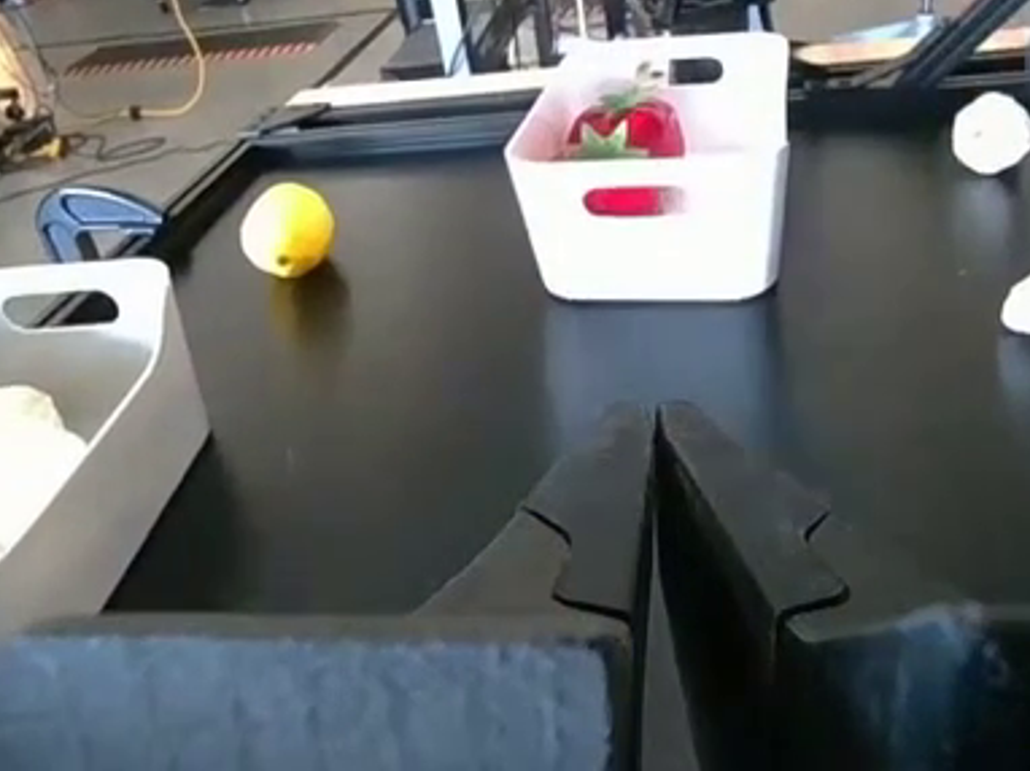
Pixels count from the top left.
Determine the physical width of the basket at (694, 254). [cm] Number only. 13
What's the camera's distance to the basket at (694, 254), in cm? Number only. 42
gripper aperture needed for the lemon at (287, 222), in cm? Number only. 5
